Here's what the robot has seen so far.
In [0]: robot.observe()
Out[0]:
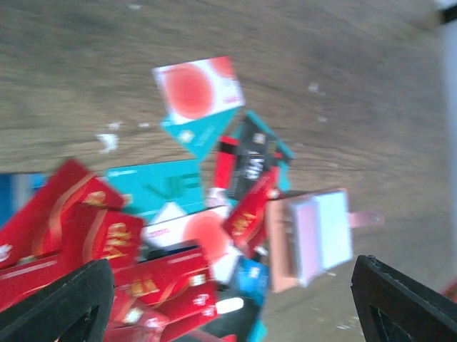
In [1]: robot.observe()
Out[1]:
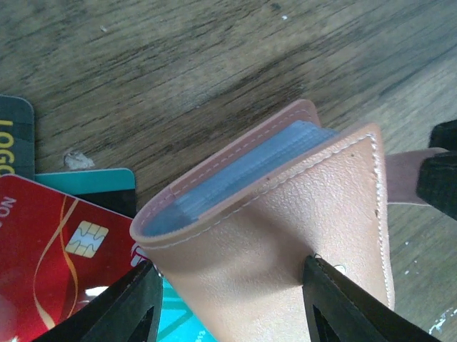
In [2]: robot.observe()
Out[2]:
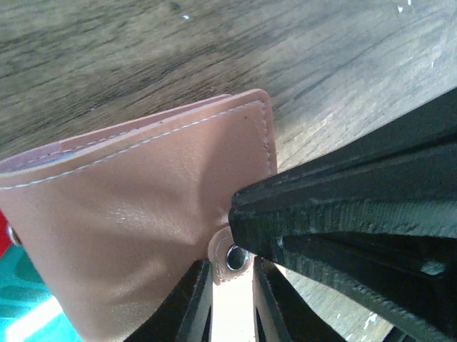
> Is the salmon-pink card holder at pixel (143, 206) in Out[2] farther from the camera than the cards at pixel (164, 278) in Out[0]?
no
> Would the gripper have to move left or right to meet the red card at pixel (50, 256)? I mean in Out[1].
left
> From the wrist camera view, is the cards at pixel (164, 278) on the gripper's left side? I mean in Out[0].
yes
